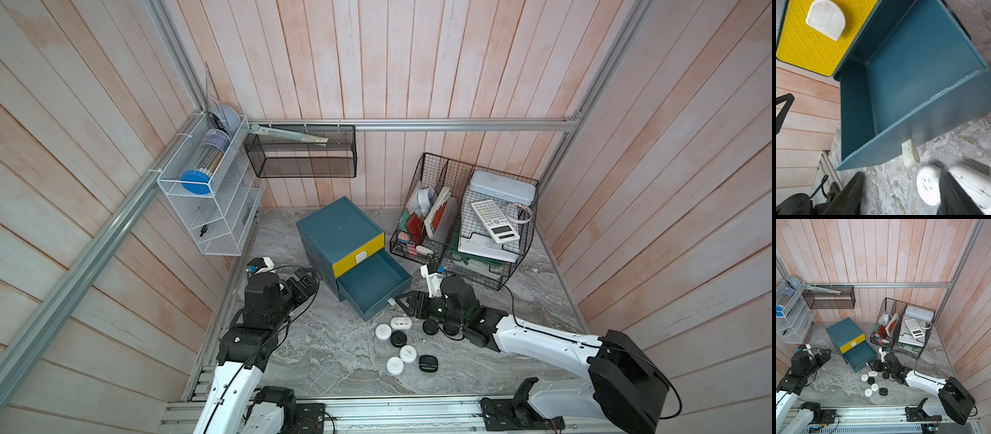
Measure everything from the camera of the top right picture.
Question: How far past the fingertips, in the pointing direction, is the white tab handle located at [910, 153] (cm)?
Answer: 3.3 cm

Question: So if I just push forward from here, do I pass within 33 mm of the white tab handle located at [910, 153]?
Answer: Yes

